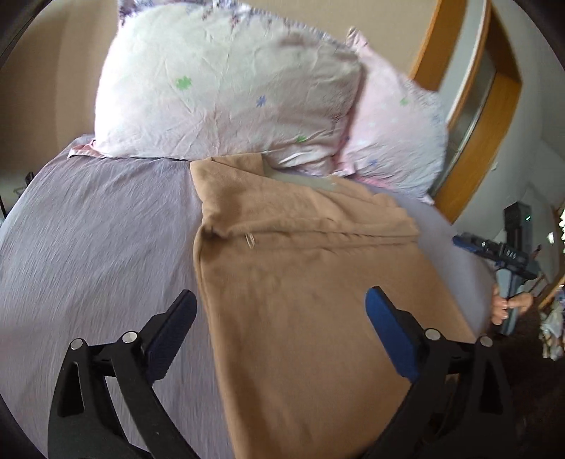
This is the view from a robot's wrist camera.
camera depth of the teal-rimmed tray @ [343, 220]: Not in view.
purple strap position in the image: No purple strap in this image.
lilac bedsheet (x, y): [95, 230]
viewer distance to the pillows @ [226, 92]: 0.30 m.
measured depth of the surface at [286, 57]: 0.30 m.
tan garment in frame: 1.
